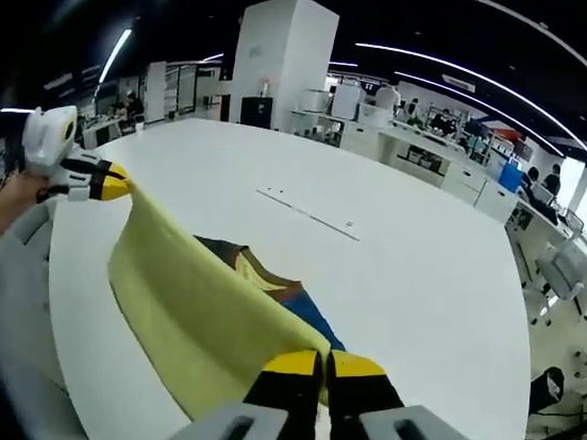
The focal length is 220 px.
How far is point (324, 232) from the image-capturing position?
17.55 inches

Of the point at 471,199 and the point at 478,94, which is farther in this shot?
the point at 478,94

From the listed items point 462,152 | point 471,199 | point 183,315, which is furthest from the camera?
point 462,152

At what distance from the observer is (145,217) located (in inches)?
7.81

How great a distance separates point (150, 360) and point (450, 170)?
89.19 inches

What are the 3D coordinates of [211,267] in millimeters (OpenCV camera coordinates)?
(-60, 33, 151)

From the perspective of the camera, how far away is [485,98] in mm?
3368

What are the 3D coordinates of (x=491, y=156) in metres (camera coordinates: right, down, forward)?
(2.184, -0.813, 1.724)

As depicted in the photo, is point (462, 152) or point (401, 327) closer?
point (401, 327)

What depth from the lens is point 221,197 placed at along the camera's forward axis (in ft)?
1.73

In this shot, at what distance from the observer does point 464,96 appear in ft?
12.91

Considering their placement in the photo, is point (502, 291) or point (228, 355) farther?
point (502, 291)

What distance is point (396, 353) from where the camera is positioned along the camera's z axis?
233 millimetres

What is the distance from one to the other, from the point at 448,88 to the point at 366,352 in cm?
641.6

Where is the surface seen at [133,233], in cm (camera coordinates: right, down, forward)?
(-18.2, 0.9, 20.7)

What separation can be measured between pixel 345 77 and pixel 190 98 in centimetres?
412.9

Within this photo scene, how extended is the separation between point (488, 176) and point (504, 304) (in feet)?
6.38

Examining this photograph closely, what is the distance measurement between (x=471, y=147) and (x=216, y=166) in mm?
5137

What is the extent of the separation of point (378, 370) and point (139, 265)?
0.23 meters

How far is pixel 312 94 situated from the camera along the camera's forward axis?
7.254 feet

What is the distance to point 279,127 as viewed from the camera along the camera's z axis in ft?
8.14

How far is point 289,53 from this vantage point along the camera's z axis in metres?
2.00

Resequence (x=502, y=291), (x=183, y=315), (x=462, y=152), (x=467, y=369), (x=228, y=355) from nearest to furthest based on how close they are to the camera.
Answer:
(x=228, y=355), (x=183, y=315), (x=467, y=369), (x=502, y=291), (x=462, y=152)
